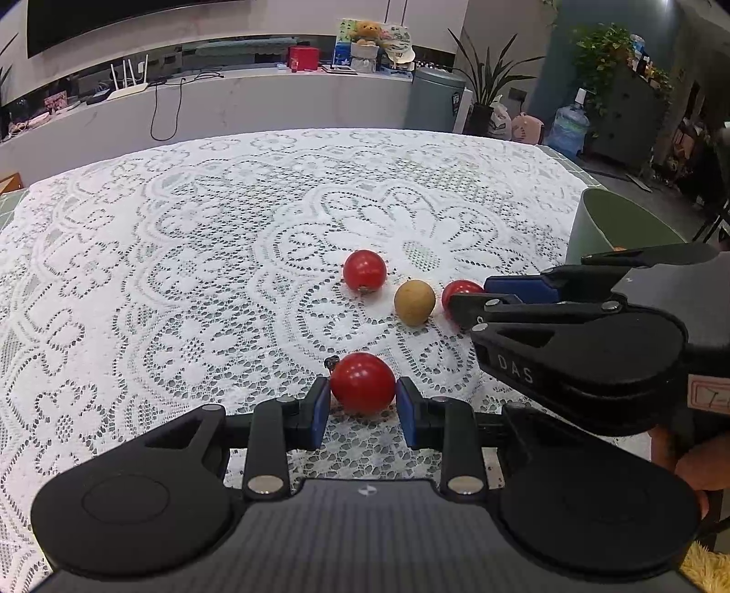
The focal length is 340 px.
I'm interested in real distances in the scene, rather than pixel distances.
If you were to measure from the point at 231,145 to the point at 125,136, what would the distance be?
131.8 centimetres

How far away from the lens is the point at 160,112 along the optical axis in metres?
1.13

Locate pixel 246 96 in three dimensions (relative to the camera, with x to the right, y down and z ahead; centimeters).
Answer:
(-54.0, -93.5, 125.3)

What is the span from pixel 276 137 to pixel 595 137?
109.69 inches

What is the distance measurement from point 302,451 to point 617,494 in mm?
137

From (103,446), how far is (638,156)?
3.89 meters

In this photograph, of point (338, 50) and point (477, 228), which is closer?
point (477, 228)

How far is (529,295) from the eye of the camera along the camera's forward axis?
0.18 m

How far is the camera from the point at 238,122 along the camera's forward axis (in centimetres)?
132.9

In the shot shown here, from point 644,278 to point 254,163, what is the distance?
0.37 m

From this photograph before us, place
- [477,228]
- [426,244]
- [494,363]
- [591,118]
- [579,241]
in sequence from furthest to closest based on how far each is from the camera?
[591,118]
[477,228]
[426,244]
[579,241]
[494,363]

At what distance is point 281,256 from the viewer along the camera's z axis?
0.796 feet

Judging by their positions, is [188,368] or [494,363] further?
[188,368]

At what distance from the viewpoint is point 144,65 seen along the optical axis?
105.8cm

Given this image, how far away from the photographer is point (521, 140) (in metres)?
1.93

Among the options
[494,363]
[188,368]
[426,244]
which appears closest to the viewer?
[494,363]

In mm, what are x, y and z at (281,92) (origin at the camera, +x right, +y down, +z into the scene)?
(-391, -967, 1303)

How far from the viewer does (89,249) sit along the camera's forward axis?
0.22 meters

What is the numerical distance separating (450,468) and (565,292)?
13.6cm

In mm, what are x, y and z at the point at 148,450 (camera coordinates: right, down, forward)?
(-51, 34, 62)

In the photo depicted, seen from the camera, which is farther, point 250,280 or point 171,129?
point 171,129

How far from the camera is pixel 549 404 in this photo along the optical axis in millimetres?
86

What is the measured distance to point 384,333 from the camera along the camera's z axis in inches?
8.19
